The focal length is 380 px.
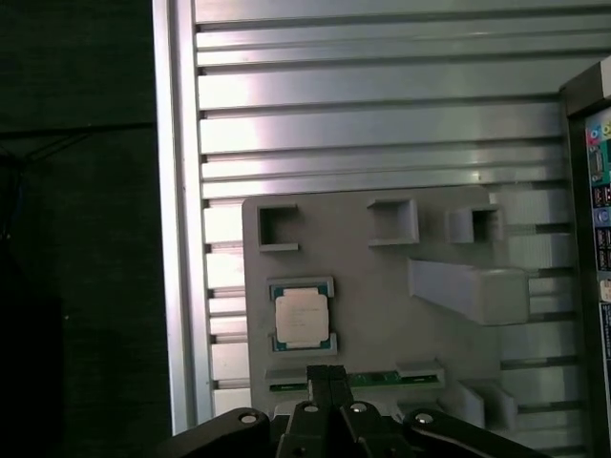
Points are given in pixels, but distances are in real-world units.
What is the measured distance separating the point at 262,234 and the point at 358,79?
16.8cm

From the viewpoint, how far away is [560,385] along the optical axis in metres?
0.333

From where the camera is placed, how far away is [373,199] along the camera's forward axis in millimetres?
296

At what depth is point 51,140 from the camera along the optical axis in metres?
1.109

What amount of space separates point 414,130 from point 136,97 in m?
1.111

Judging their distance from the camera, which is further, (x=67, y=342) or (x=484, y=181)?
(x=67, y=342)

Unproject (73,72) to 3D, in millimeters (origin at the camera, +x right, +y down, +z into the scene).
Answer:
(-735, -513, 1194)

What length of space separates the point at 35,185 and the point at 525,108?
1.323 m

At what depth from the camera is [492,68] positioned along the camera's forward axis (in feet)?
1.123

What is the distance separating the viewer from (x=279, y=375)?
0.309 meters

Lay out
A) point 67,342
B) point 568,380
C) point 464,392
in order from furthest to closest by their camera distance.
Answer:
point 67,342
point 568,380
point 464,392

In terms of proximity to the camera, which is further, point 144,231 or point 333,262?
point 144,231

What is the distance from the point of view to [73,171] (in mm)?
1168

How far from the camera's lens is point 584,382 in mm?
324

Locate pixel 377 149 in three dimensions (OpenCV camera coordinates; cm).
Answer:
(6.6, -7.5, 34.0)

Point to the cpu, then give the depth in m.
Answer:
[303, 318], 0.311 m

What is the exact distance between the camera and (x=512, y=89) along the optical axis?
0.342 metres

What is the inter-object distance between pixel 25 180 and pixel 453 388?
1335 mm
